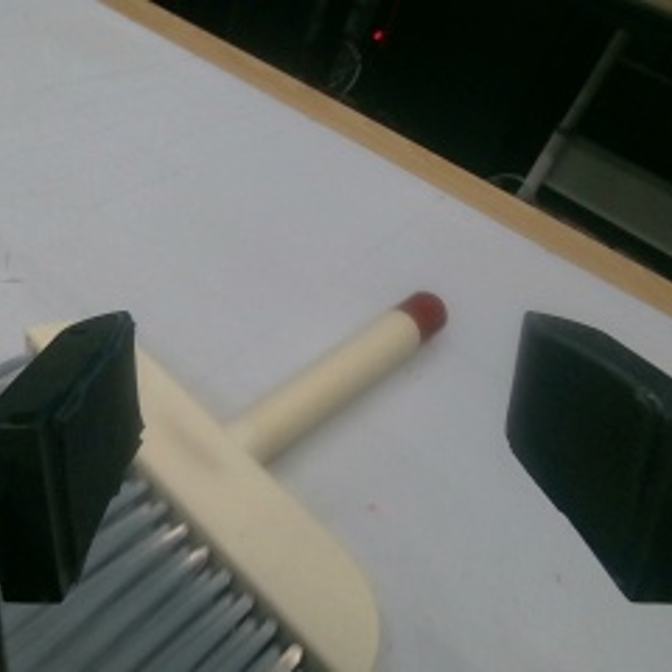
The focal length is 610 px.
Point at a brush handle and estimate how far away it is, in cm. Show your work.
Location: (301, 404)
Edge pixels: (326, 355), (356, 396)
Size in the image = sqrt((356 - 326)**2 + (396 - 355)**2) = 51 px
Real size ~ 2.2 cm
Depth = focal length * real size / size in the image = 610 * 2.2 / 51 = 26.3 cm
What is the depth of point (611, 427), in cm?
7.6
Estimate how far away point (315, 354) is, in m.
0.281
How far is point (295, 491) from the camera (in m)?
0.225
